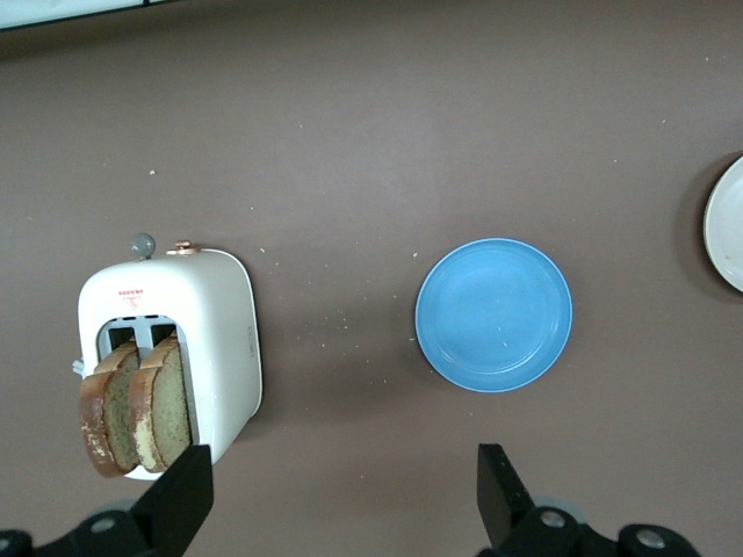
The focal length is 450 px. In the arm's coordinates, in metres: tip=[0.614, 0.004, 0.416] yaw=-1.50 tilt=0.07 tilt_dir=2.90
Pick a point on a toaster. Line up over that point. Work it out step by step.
Toaster: at (192, 293)
Spot straight below the gripper: (374, 280)
Error right in the image ≈ -0.169 m
Error up in the image ≈ 0.015 m (measured in the arm's xy plane; from this camera angle, the point appears below the landing spot)
Image right, in the arm's axes = (cos(yaw), sin(yaw)) = (cos(-1.50), sin(-1.50)) = (0.071, -0.997)
Image up, in the arm's axes = (-sin(yaw), cos(yaw)) = (0.997, 0.071)
Move = error right × image right + error up × image up = -0.169 × (0.071, -0.997) + 0.015 × (0.997, 0.071) = (0.003, 0.170) m
New position = tip + move = (0.614, 0.004) + (0.003, 0.170) = (0.617, 0.174) m
Distance to move = √(0.003² + 0.170²) = 0.170 m
Lined up to begin with (within 0.02 m)? 0.170 ≥ 0.02, so no
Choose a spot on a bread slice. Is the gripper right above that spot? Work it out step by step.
Bread slice: at (105, 389)
Spot straight below the gripper: (374, 280)
Error right in the image ≈ -0.226 m
Error up in the image ≈ -0.057 m
Image right, in the arm's axes = (cos(yaw), sin(yaw)) = (cos(-1.50), sin(-1.50)) = (0.071, -0.997)
Image up, in the arm's axes = (-sin(yaw), cos(yaw)) = (0.997, 0.071)
Move = error right × image right + error up × image up = -0.226 × (0.071, -0.997) + (-0.057) × (0.997, 0.071) = (-0.073, 0.221) m
New position = tip + move = (0.614, 0.004) + (-0.073, 0.221) = (0.541, 0.225) m
Distance to move = √((-0.073)² + 0.221²) = 0.233 m
Lined up (within 0.02 m)? 0.233 ≥ 0.02, so no
